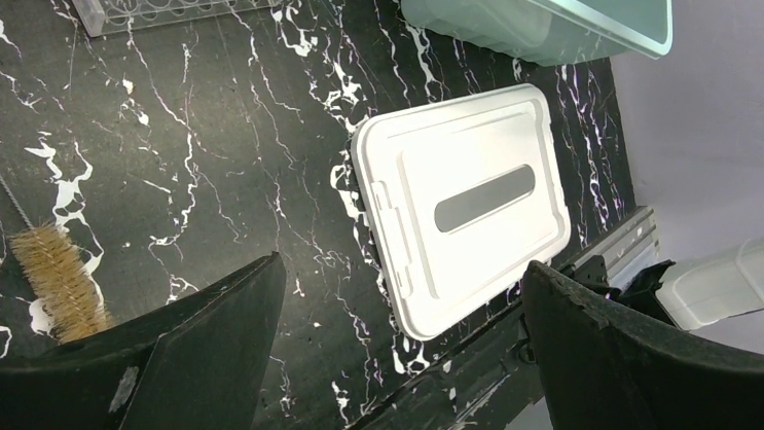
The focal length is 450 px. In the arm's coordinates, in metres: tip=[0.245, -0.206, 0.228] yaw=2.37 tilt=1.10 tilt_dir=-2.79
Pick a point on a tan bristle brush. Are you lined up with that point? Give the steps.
Tan bristle brush: pixel (43, 248)
Spot straight below the gripper: (207, 245)
Gap right in the picture ≈ -0.090 m
Gap up in the picture ≈ 0.001 m
Picture right, in the arm's axes = (cos(yaw), sin(yaw)) = (cos(2.37), sin(2.37)) = (-0.717, 0.697)
Picture up, in the arm's axes = (-sin(yaw), cos(yaw)) = (-0.697, -0.717)
Move = gap right * picture right + gap up * picture up = -0.090 * (-0.717, 0.697) + 0.001 * (-0.697, -0.717) = (0.064, -0.063) m
New position = tip + move = (0.245, -0.206) + (0.064, -0.063) = (0.309, -0.269) m
Length of the move = sqrt(0.064^2 + (-0.063)^2) = 0.090 m
Lined up (within 0.02 m)? 0.090 >= 0.02, so no
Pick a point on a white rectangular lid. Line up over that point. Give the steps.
White rectangular lid: pixel (455, 158)
Spot straight below the gripper: (207, 245)
Gap right in the picture ≈ 0.231 m
Gap up in the picture ≈ 0.084 m
Picture right, in the arm's axes = (cos(yaw), sin(yaw)) = (cos(2.37), sin(2.37)) = (-0.717, 0.697)
Picture up, in the arm's axes = (-sin(yaw), cos(yaw)) = (-0.697, -0.717)
Move = gap right * picture right + gap up * picture up = 0.231 * (-0.717, 0.697) + 0.084 * (-0.697, -0.717) = (-0.224, 0.101) m
New position = tip + move = (0.245, -0.206) + (-0.224, 0.101) = (0.021, -0.105) m
Length of the move = sqrt((-0.224)^2 + 0.101^2) = 0.246 m
Lined up before the move (within 0.02 m)? 0.246 >= 0.02, so no
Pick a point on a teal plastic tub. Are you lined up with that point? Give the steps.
Teal plastic tub: pixel (588, 13)
Spot straight below the gripper: (207, 245)
Gap right in the picture ≈ 0.252 m
Gap up in the picture ≈ 0.191 m
Picture right, in the arm's axes = (cos(yaw), sin(yaw)) = (cos(2.37), sin(2.37)) = (-0.717, 0.697)
Picture up, in the arm's axes = (-sin(yaw), cos(yaw)) = (-0.697, -0.717)
Move = gap right * picture right + gap up * picture up = 0.252 * (-0.717, 0.697) + 0.191 * (-0.697, -0.717) = (-0.314, 0.039) m
New position = tip + move = (0.245, -0.206) + (-0.314, 0.039) = (-0.069, -0.167) m
Length of the move = sqrt((-0.314)^2 + 0.039^2) = 0.316 m
Lined up (within 0.02 m)? 0.316 >= 0.02, so no
